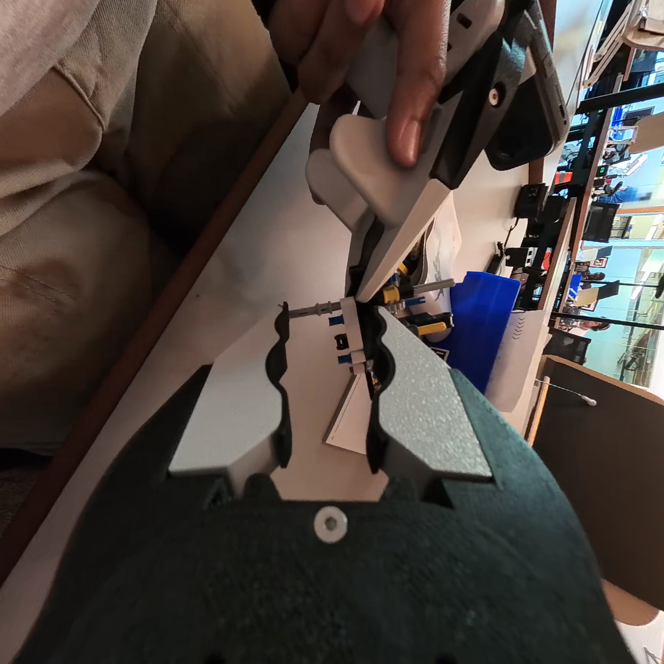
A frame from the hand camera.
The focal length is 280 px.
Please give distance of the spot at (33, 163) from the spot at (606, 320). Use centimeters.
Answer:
It's about 389.9cm.
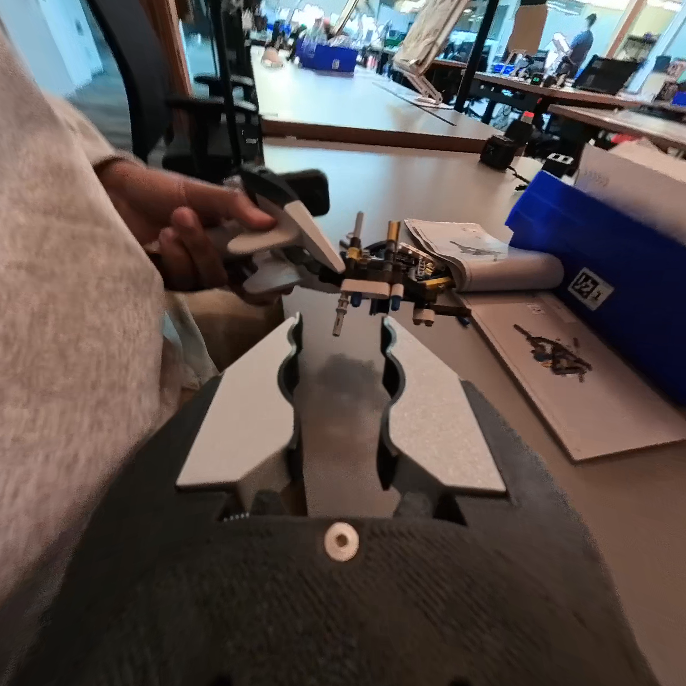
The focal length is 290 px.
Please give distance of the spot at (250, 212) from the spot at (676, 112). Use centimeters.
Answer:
It's about 508.2cm.
